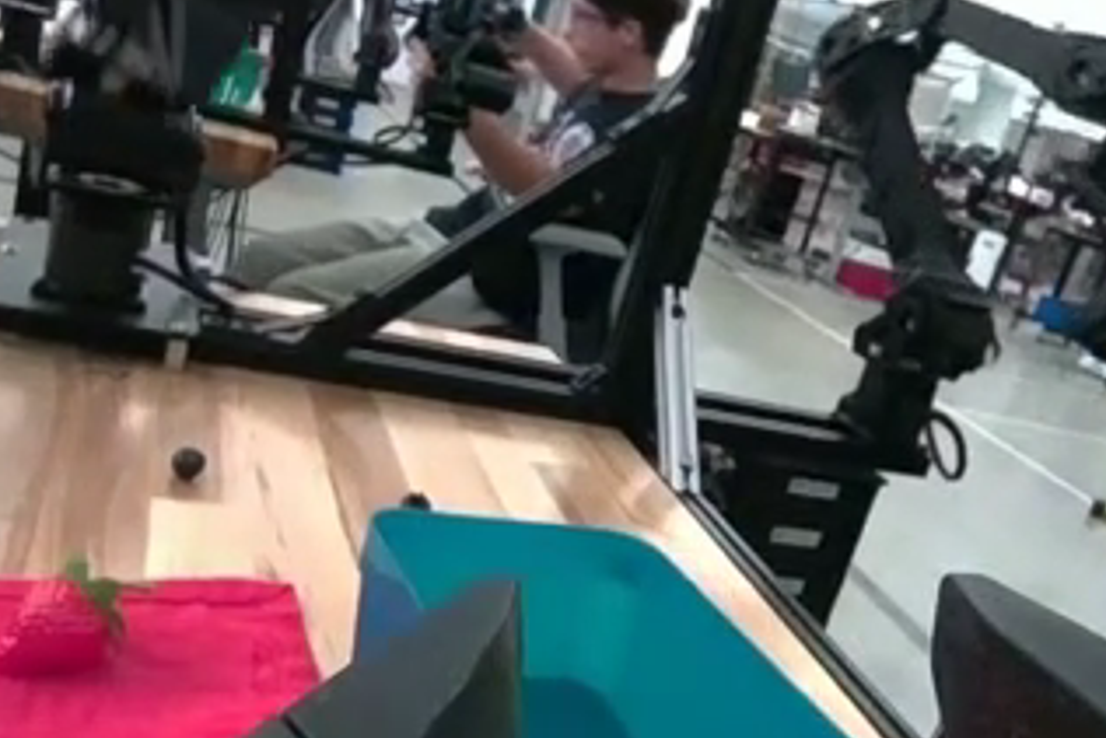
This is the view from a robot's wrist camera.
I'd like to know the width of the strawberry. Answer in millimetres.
33mm
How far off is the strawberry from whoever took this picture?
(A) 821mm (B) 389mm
(B) 389mm
